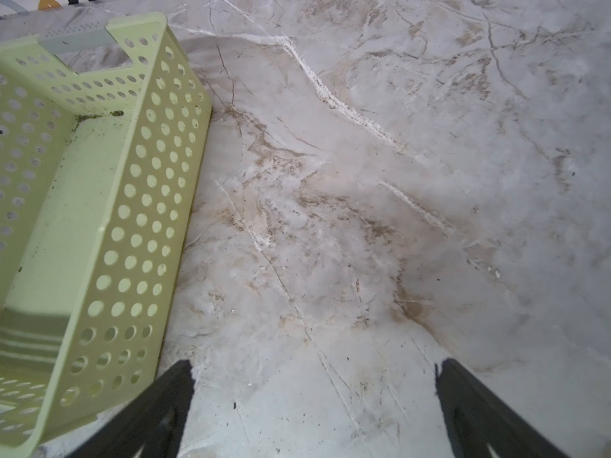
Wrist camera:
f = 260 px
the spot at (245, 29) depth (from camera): 0.311 m
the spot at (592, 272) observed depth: 0.162 m
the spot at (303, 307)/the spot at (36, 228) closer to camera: the spot at (303, 307)
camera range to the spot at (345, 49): 0.266 m
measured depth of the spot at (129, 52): 0.242 m
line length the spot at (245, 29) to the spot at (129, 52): 0.135 m
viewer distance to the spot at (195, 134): 0.254 m
